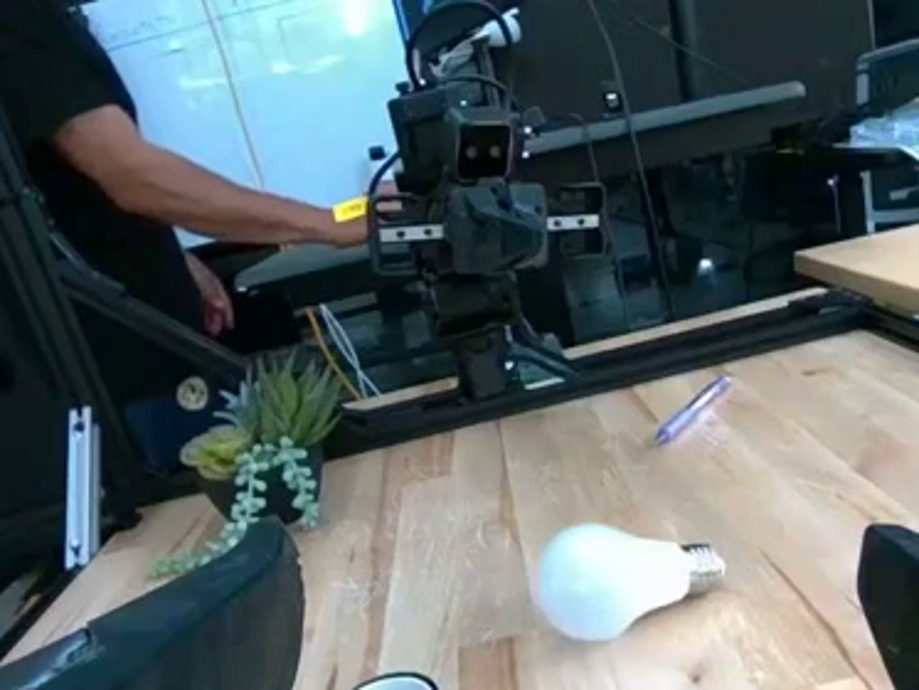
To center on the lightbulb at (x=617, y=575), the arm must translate right.
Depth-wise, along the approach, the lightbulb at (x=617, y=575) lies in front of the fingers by 247 mm.
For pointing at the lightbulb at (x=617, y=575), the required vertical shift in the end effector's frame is down.
